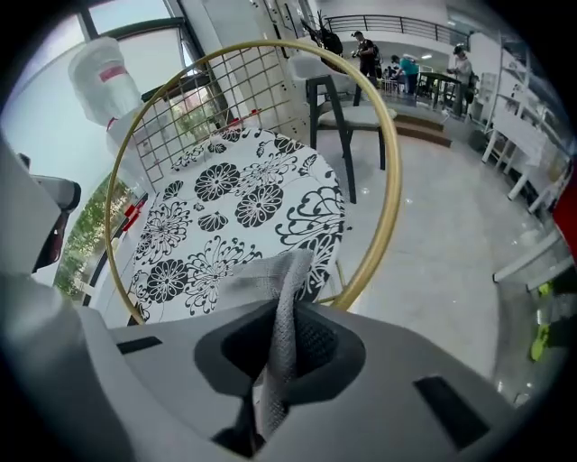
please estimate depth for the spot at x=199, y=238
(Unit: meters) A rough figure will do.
0.22

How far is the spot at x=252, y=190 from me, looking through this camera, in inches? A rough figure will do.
9

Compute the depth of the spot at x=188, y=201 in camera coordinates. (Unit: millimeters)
257

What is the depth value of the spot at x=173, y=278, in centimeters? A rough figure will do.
19

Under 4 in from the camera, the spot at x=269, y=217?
no

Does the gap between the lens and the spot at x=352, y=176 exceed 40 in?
no

